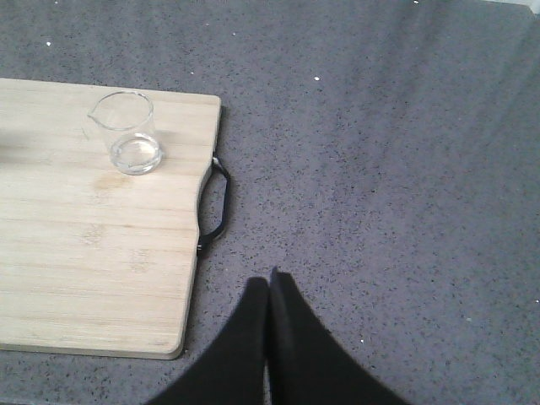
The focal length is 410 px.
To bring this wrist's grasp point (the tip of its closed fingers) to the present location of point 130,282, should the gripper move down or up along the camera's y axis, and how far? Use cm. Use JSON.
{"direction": "down", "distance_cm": 3.5}

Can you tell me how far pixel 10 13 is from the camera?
1.810 ft

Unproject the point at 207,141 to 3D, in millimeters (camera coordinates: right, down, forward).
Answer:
(-65, -52, 411)

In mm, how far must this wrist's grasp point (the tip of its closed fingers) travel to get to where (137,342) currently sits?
207

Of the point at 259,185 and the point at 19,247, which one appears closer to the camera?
the point at 19,247

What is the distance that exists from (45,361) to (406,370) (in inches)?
10.17

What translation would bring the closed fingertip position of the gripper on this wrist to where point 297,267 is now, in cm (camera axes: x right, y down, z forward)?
(2.0, 3.2, 23.5)

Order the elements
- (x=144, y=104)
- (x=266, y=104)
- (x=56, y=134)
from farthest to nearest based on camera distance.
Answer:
(x=266, y=104) → (x=56, y=134) → (x=144, y=104)

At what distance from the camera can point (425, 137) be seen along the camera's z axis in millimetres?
463

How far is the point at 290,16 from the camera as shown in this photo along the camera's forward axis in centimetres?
60.2

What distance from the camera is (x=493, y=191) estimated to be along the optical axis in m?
0.421

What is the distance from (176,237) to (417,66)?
1.294 feet

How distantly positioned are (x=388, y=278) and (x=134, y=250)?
212mm

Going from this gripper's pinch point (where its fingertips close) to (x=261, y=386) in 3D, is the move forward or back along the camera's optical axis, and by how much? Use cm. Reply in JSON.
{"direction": "back", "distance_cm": 5.0}

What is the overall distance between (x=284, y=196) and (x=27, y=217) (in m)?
0.221

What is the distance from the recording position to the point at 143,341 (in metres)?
0.288

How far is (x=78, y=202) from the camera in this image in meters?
0.357

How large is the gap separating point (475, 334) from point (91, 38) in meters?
0.539

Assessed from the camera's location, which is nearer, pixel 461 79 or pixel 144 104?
pixel 144 104

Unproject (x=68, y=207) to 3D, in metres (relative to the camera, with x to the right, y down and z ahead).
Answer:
(-0.173, 0.012, 0.353)

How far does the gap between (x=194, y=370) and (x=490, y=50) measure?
2.106ft

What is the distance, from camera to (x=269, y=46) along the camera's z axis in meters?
0.552

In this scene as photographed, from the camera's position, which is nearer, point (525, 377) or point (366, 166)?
point (525, 377)

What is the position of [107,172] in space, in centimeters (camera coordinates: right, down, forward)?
(-15.1, -1.9, 38.0)

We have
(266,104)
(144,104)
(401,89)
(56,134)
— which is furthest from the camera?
(401,89)

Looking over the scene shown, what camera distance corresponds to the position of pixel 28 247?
0.326 metres

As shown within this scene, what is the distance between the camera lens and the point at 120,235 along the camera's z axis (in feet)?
1.112
